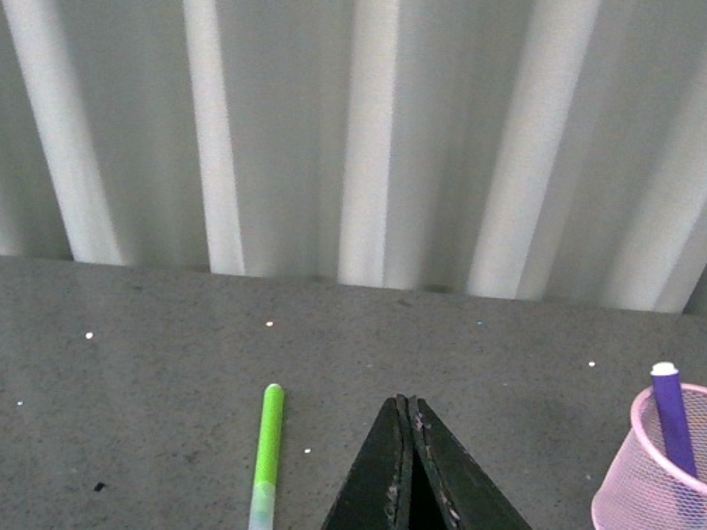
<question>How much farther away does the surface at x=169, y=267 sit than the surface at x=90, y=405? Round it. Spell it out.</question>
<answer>twenty-four centimetres</answer>
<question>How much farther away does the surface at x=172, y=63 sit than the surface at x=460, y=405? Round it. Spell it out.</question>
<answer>eight centimetres</answer>
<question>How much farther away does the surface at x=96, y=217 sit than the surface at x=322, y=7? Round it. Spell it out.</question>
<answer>ten centimetres</answer>
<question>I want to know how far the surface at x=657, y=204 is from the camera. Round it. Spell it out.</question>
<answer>fifty-seven centimetres</answer>
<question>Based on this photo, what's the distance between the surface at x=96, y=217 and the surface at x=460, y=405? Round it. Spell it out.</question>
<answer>forty-two centimetres</answer>
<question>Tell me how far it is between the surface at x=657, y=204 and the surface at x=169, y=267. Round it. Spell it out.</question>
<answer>fifty-four centimetres</answer>
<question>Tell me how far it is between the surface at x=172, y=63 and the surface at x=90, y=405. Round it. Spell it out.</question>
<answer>thirty-two centimetres</answer>
